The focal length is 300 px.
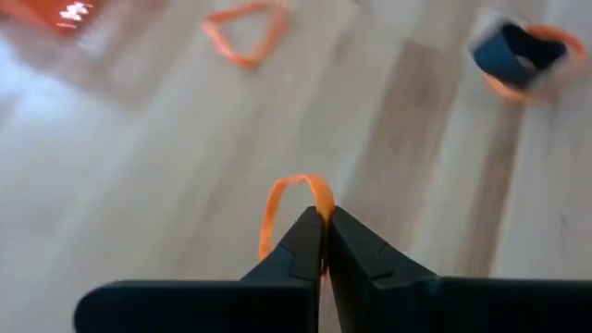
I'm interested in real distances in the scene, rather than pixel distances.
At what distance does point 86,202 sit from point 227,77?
0.115 meters

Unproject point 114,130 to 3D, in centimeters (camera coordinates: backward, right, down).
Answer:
(-19.0, -11.7, -2.4)

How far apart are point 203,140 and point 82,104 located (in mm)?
88

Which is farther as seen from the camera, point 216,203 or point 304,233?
point 216,203

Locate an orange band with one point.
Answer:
[295, 200]

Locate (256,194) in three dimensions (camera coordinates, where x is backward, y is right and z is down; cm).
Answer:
(-17.5, -2.4, 1.5)

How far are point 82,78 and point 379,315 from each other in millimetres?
239

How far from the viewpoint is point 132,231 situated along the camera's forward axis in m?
0.169

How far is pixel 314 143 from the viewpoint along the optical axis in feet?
0.608

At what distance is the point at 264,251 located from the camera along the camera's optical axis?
0.536ft

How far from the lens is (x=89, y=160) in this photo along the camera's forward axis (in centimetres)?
18.4

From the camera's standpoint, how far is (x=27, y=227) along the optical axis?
0.559 feet

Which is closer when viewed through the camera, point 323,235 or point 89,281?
point 323,235

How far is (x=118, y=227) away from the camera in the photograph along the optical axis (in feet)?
0.557

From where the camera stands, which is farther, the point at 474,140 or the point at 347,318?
the point at 474,140

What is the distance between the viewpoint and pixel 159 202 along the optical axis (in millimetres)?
174

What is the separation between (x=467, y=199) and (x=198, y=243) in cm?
15.5

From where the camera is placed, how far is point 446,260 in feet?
0.529
